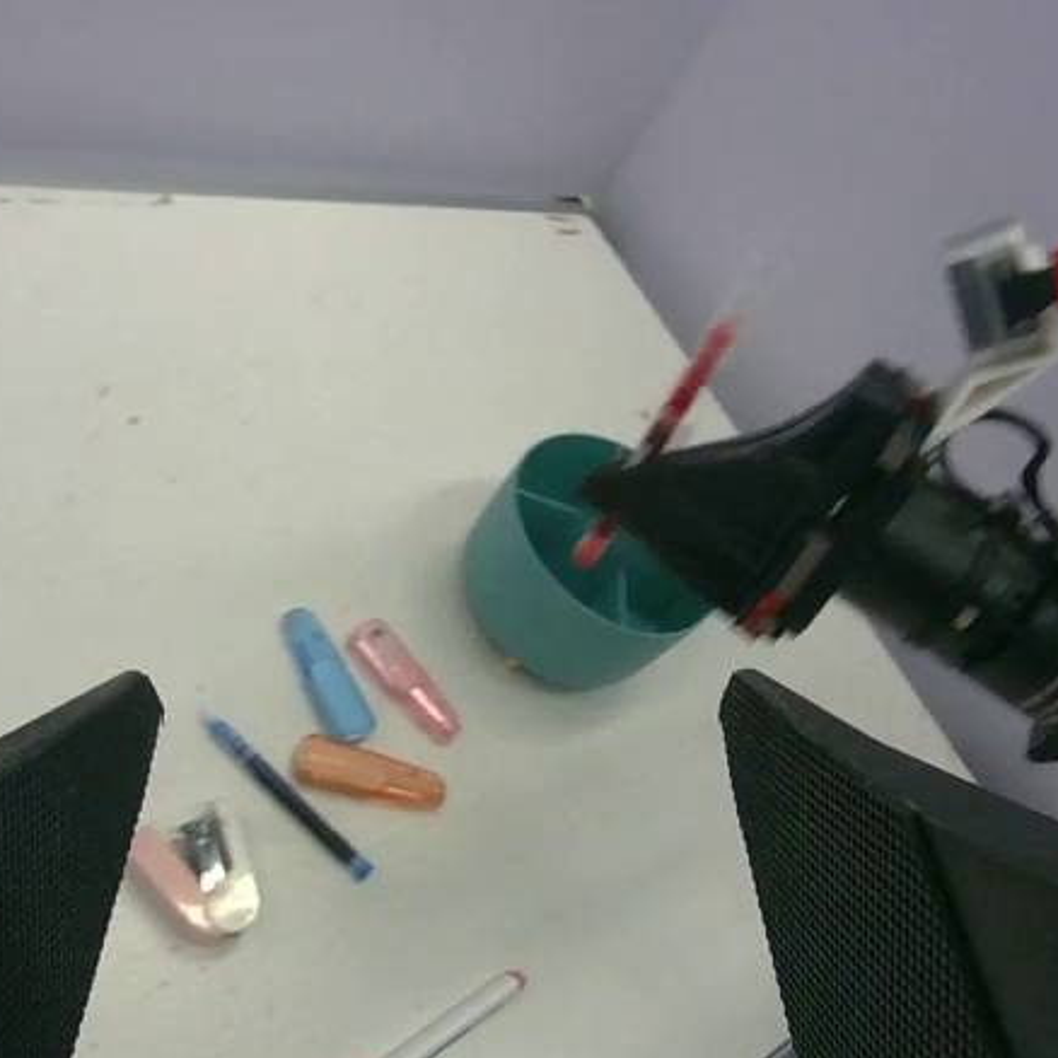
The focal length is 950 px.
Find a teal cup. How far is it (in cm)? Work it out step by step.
Pixel: (527, 607)
Endpoints: (517, 469), (623, 678)
Size in the image = √((623 - 517)² + (678 - 469)²) = 234 px
Actual size ≈ 14.3 cm
Depth = focal length × actual size / size in the image = 950 × 14.3 / 234 = 58.1 cm
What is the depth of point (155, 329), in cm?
62.1
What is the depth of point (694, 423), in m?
0.84
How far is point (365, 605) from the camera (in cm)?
57.8
